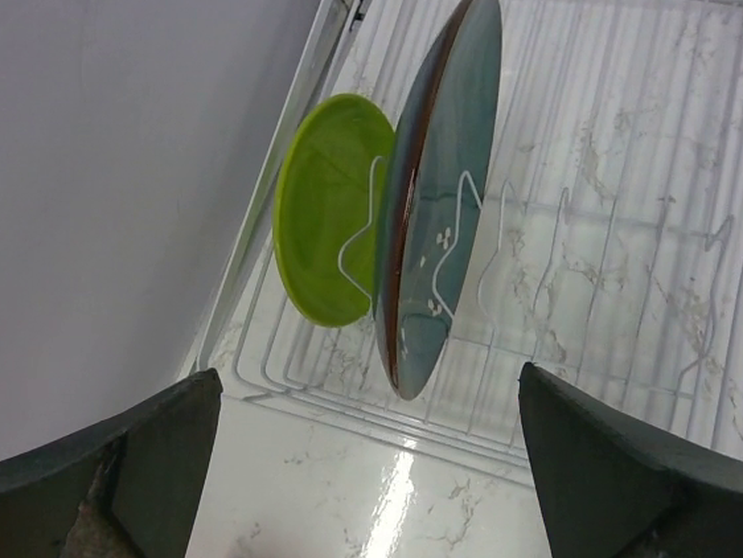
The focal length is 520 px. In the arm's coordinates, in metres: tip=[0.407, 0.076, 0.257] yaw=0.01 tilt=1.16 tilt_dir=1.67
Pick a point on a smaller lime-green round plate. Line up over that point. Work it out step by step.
Smaller lime-green round plate: pixel (320, 209)
Where the gripper would land: (436, 431)
Offset right in the image ≈ -0.061 m
Offset up in the image ≈ 0.131 m
Image right, in the arm's axes = (cos(yaw), sin(yaw)) = (cos(0.01), sin(0.01)) = (1.000, 0.010)
Image up, in the arm's axes = (-sin(yaw), cos(yaw)) = (-0.010, 1.000)
Move = offset right × image right + offset up × image up = -0.061 × (1.000, 0.010) + 0.131 × (-0.010, 1.000) = (-0.062, 0.130) m
New position = tip + move = (0.407, 0.076) + (-0.062, 0.130) = (0.345, 0.206) m
Length of the move = √((-0.062)² + 0.130²) = 0.144 m
Lined up to begin with (within 0.02 m)? 0.144 ≥ 0.02, so no
